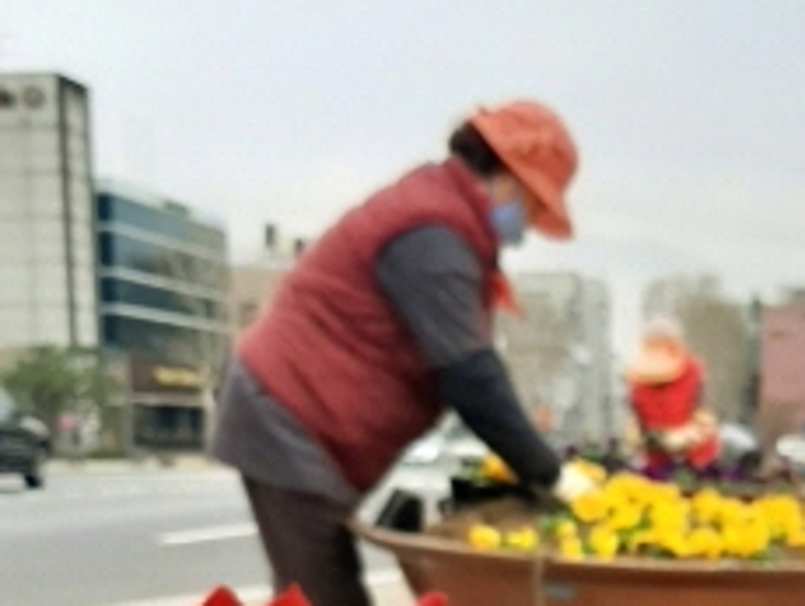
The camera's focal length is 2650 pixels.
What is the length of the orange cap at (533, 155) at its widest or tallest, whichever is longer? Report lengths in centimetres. About 27cm
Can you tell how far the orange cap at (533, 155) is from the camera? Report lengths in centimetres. About 495cm
